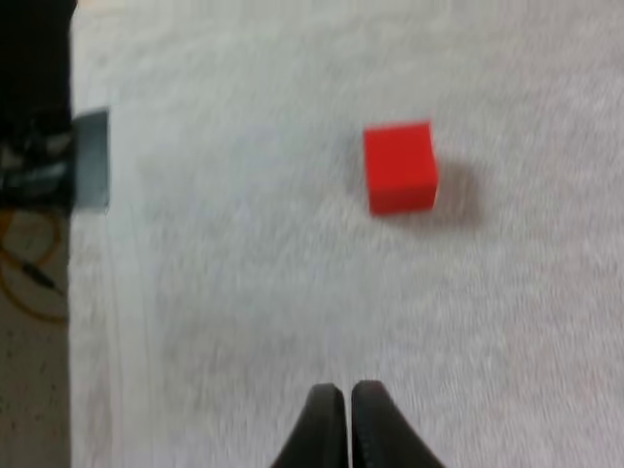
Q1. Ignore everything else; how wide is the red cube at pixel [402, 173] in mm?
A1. Just about 39 millimetres.

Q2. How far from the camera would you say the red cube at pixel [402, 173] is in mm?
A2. Around 333 millimetres.

